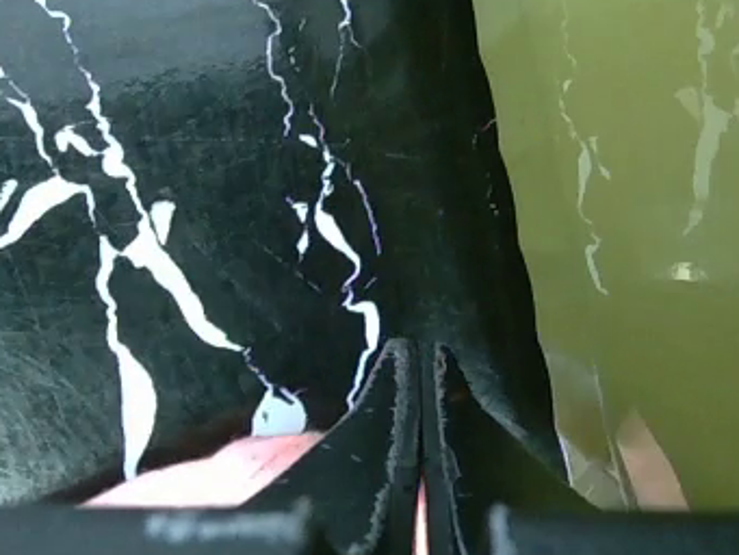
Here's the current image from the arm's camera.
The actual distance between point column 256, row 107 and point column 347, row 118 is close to 2 cm.
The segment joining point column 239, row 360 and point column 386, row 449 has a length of 8 cm.
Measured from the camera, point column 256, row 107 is 17 cm away.
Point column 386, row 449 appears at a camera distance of 10 cm.
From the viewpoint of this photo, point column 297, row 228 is 17 cm away.
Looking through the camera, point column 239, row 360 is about 17 cm away.
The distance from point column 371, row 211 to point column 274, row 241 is 2 cm.
